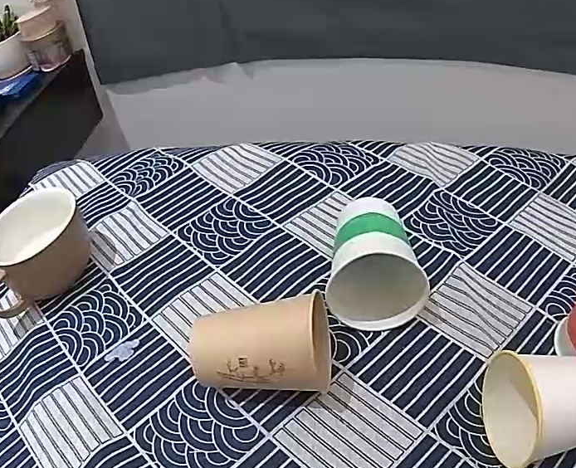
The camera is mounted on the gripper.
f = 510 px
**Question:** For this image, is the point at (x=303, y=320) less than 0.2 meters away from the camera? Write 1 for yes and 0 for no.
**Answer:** 0

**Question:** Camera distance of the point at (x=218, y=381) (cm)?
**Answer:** It's roughly 32.3 centimeters from the lens.

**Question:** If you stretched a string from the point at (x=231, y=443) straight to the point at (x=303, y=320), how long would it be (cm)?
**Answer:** Around 9.9 centimeters.

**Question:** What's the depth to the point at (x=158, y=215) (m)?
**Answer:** 0.504 meters from the camera.

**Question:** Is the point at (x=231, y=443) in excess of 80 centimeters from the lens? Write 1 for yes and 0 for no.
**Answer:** 0

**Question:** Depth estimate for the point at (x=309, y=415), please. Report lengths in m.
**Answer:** Somewhere near 0.326 meters.

